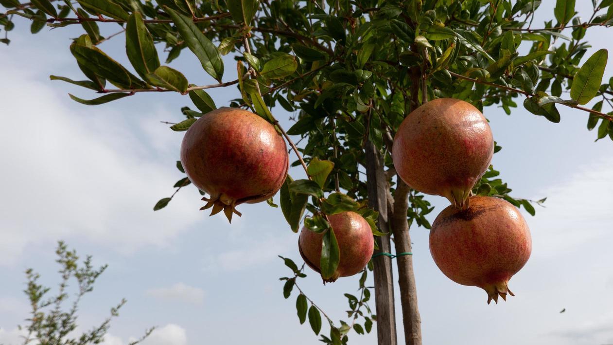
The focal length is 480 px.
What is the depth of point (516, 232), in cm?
47.7
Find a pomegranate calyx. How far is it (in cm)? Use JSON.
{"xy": [220, 206], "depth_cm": 40.7}
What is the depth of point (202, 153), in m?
0.38
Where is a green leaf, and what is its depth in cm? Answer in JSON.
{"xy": [199, 45], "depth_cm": 39.7}
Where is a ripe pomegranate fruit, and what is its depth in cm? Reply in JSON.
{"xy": [234, 158], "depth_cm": 38.3}
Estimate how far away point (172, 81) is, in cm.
37.0
